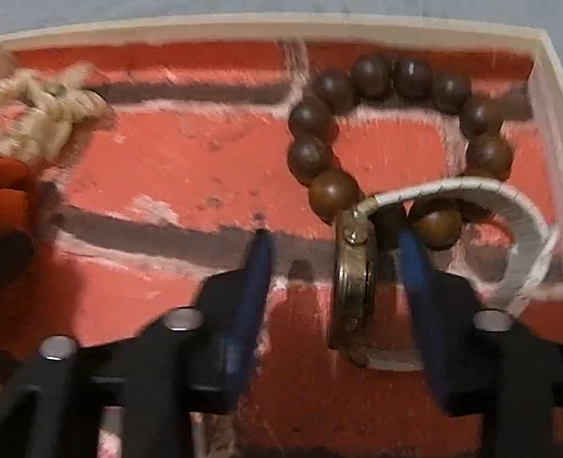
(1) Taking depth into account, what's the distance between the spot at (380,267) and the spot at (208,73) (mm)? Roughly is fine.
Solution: ~135mm
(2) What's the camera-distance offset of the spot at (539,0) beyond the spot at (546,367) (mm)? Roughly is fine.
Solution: ~144mm
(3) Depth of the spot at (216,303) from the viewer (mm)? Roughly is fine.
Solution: ~95mm
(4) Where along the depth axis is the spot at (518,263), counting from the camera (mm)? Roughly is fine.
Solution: ~130mm
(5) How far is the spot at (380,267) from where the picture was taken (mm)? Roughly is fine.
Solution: ~153mm
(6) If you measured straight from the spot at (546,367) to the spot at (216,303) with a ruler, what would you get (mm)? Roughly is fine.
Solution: ~69mm
